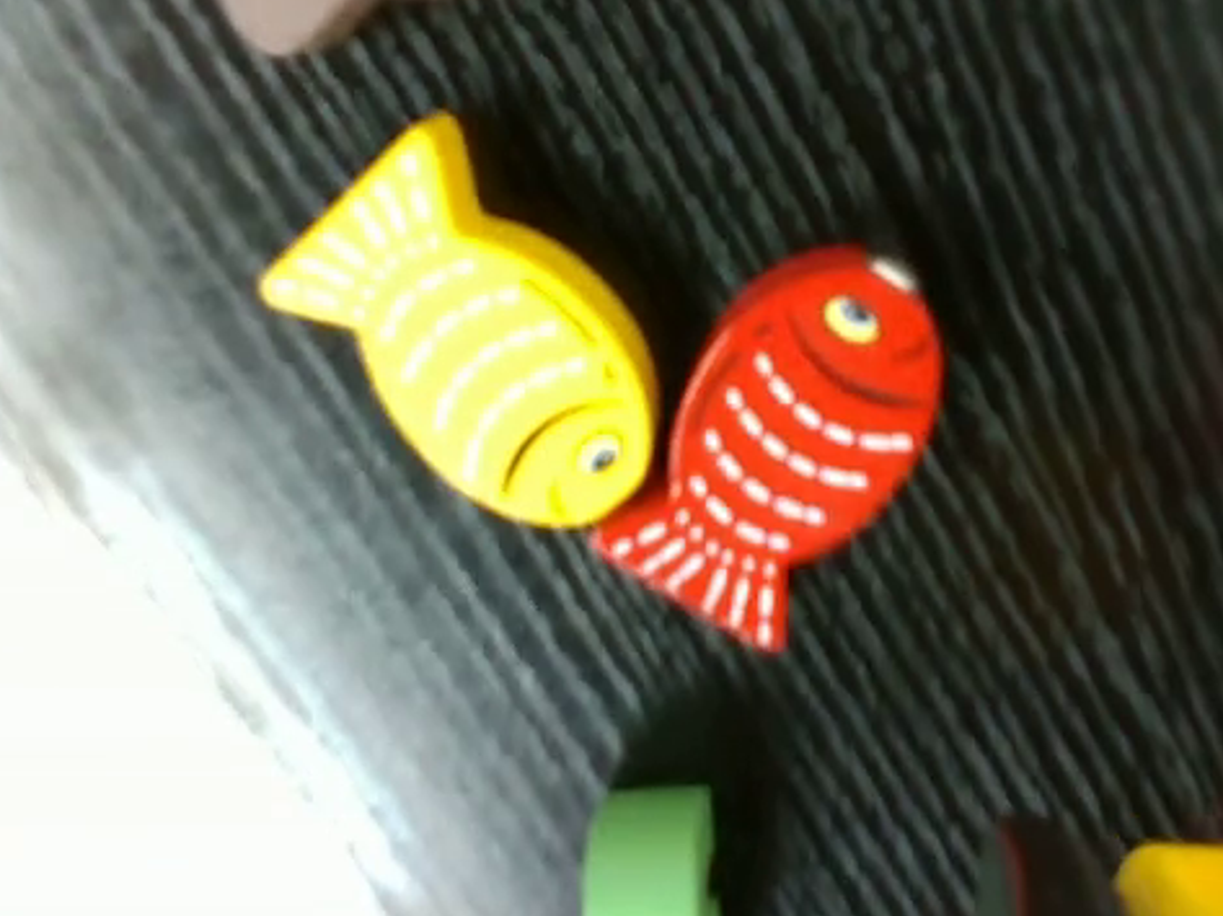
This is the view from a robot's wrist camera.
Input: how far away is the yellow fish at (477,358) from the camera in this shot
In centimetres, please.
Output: 15.4 centimetres
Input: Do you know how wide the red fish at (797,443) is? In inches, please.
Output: 0.9 inches
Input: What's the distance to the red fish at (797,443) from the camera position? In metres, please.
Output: 0.156 metres
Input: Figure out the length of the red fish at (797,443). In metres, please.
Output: 0.042 metres
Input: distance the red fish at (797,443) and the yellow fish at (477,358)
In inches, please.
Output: 1.3 inches
